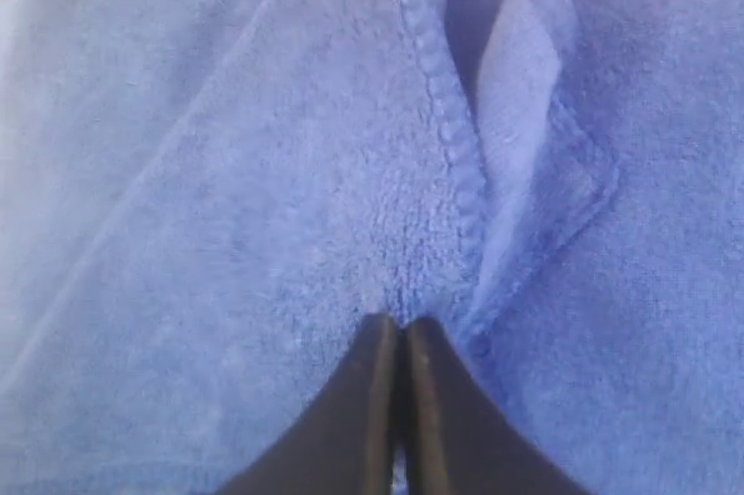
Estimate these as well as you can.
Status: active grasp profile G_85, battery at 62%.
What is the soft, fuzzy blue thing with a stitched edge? It is a piece of blue cloth that looks like a towel.
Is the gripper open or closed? Closed, or nearly closed
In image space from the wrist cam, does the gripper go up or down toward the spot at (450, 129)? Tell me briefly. Up, toward the spot at (450, 129).
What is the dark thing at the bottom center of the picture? The gripper's fingers
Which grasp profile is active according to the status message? The active grasp profile is G_85.
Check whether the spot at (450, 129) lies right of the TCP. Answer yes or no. Yes
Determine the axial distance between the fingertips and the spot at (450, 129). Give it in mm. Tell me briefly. About 35 mm.
